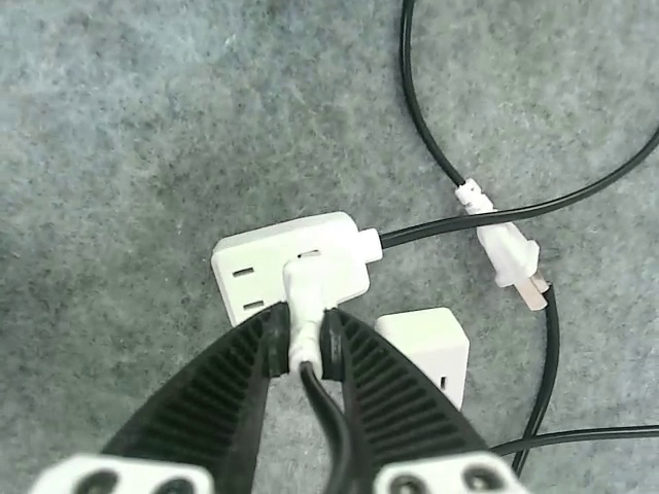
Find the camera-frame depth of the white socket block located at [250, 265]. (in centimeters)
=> 15.4 cm.
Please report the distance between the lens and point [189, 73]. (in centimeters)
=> 15.6 cm.
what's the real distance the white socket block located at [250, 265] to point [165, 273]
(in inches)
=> 1.5 in.
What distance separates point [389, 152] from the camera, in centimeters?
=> 17.1 cm.
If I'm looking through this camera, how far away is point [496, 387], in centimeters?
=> 20.4 cm.
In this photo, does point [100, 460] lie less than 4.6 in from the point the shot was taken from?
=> Yes.
